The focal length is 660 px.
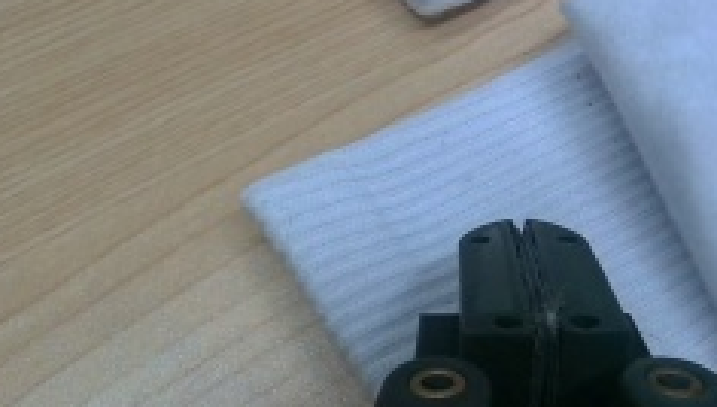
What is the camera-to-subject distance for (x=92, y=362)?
4.67 inches

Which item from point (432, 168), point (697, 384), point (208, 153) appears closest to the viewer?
point (697, 384)

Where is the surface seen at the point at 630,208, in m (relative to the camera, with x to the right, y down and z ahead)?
(0.046, 0.001, 0.107)

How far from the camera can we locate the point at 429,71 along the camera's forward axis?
14.5 centimetres

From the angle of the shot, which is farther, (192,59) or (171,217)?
(192,59)

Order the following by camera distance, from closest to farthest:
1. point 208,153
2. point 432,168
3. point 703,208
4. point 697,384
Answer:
point 697,384
point 703,208
point 432,168
point 208,153

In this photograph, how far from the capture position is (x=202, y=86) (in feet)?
0.492

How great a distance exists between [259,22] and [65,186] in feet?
0.180

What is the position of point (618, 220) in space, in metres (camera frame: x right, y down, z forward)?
(0.044, 0.003, 0.106)

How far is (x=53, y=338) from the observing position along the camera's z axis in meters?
0.122

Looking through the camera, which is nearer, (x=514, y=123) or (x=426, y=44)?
(x=514, y=123)

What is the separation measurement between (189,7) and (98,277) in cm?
7.0

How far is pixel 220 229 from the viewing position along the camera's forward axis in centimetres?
13.0

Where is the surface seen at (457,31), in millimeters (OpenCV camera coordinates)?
(23, -38, 150)

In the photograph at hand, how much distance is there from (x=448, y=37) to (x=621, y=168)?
0.177 feet

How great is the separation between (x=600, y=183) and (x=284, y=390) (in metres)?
0.065

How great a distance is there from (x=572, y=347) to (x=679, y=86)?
0.055 metres

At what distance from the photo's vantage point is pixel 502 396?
7.3cm

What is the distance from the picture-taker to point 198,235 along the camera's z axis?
130 millimetres

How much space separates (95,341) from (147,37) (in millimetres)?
73

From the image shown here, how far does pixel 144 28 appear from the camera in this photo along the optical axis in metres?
0.162

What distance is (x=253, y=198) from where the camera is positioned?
0.125 meters

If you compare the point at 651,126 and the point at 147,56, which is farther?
the point at 147,56
